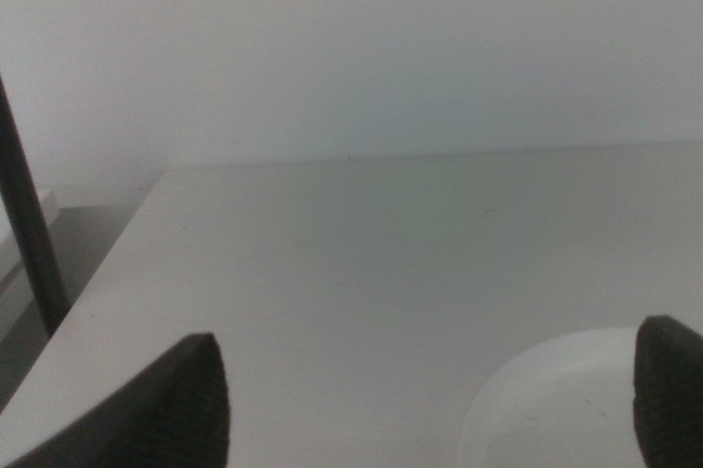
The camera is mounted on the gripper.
If this image were displayed mirrored, would the part of the white bowl at (592, 409) show up on the right or left half? left
If the dark upright rod at (0, 141) were pushed to the right in the image, would it end up nearer the photo's centre? yes
